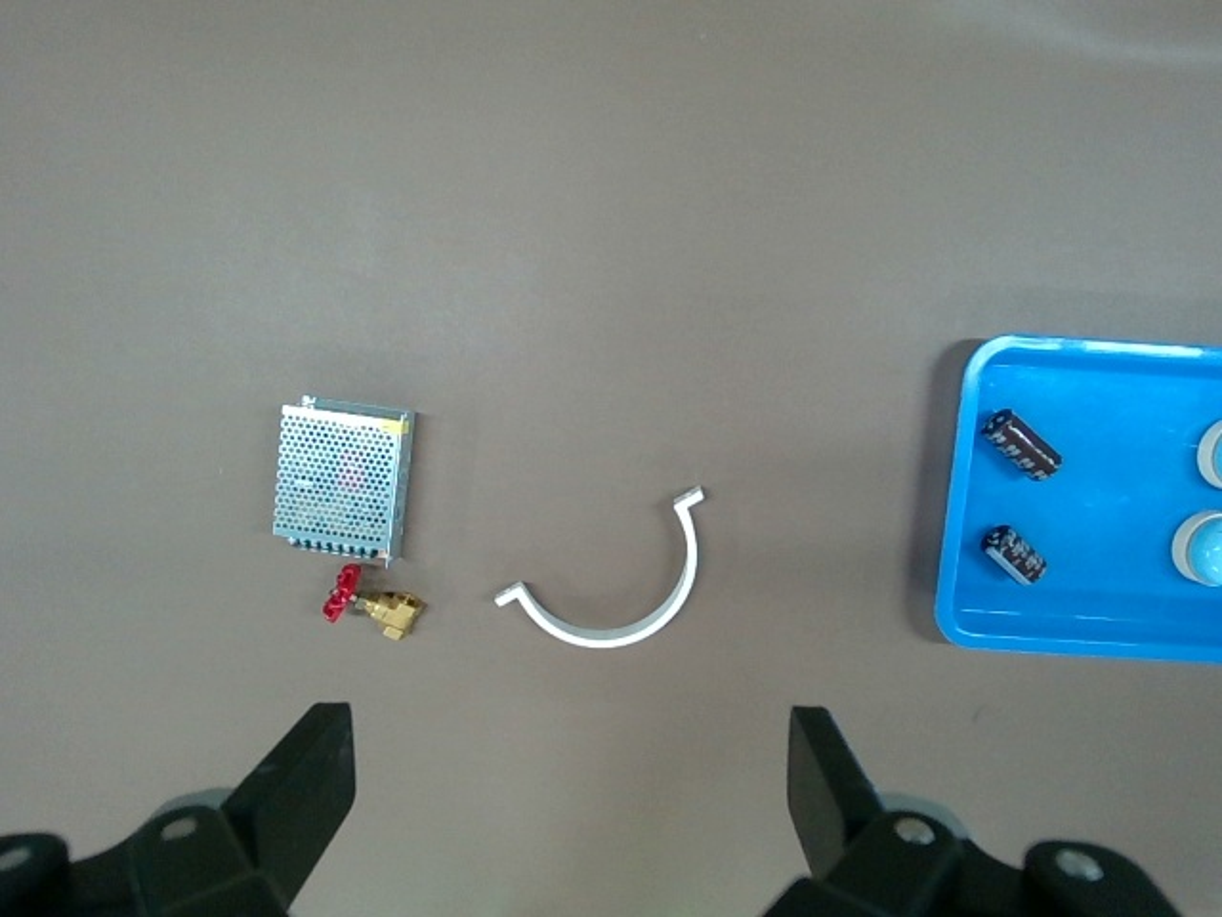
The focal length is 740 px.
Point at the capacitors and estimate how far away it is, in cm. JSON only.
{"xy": [1014, 554], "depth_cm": 61.5}
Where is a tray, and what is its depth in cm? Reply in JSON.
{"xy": [955, 495], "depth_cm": 60.6}
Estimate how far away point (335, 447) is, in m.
0.60
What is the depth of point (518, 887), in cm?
68.9
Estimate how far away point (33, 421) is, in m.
0.64
